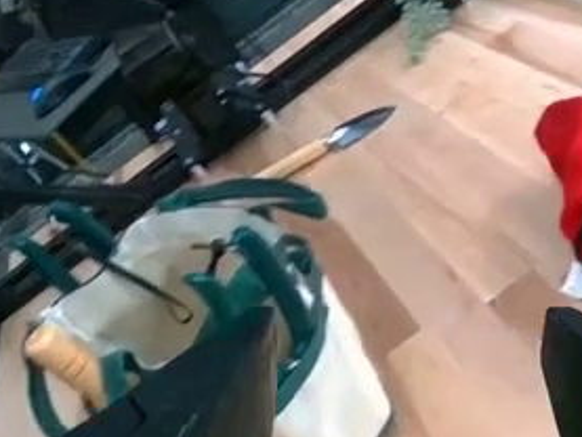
From the camera's point of view, is the spot at pixel <467, 276> more than 50 inches away? Yes or no?
Answer:
No
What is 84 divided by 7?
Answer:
84 divided by 7 is 12.
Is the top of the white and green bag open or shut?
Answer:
The top of the bag is open.
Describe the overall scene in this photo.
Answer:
A white fabric bag with dark green trim and handles sits on a light wood-look floor, with a wooden-handled tool poking out of it. A pointed metal trowel lies on the floor behind it, and something red is at the right edge. Dark equipment fills the upper left, and dark gripper parts show at the bottom.
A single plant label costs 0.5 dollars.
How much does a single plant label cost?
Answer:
A single plant label costs 0.5 dollars.
Could you estimate how far the spot at pixel <173, 217> is from the camera?
Answer:
18.1 inches
Looking at this photo, what's the depth of the point at <312, 148>?
Answer:
27.7 inches
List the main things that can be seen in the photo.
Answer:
White and green bag, trowel, wooden handle, red object, some greenery, dark equipment, wood-look floor
